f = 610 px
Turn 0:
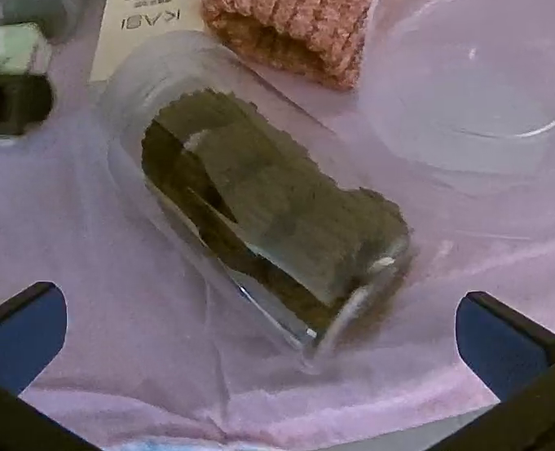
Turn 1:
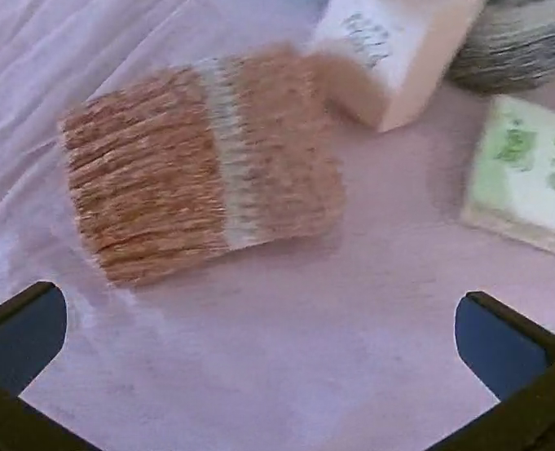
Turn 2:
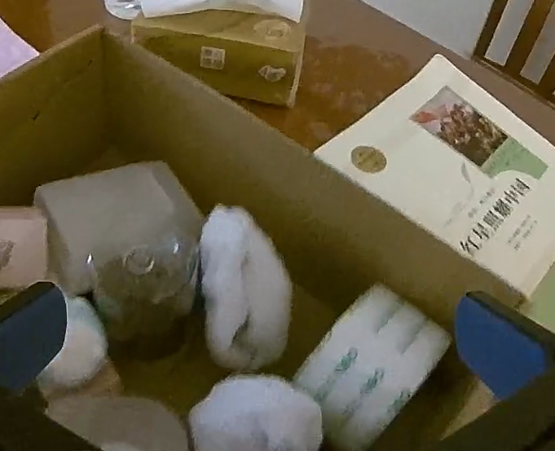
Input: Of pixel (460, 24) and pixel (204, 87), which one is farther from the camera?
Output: My answer is pixel (460, 24).
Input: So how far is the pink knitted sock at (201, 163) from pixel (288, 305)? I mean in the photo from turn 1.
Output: 4.5 cm or so.
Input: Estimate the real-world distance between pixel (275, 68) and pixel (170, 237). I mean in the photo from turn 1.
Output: approx 5.4 cm
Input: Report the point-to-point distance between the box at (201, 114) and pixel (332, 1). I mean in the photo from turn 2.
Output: I'd say 27.2 cm.
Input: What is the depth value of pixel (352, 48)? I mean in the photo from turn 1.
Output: Depth: 16.8 cm.
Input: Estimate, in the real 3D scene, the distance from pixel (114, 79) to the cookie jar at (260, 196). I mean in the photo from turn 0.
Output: They're about 6.3 cm apart.
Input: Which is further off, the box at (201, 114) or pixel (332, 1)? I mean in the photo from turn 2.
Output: Pixel (332, 1), by depth.
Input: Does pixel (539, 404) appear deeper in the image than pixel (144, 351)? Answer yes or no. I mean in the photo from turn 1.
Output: no
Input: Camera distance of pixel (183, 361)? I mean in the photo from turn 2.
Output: It's about 30.5 cm away.
